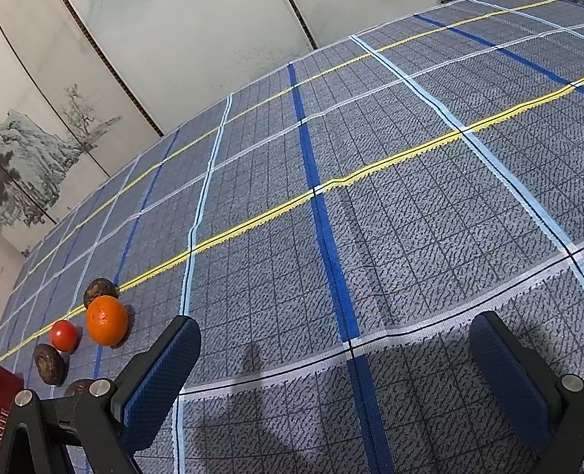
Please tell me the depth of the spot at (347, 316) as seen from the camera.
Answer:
5.5 in
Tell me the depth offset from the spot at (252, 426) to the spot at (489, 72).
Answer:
3.0 in
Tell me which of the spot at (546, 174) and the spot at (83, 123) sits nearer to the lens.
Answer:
The spot at (546, 174)
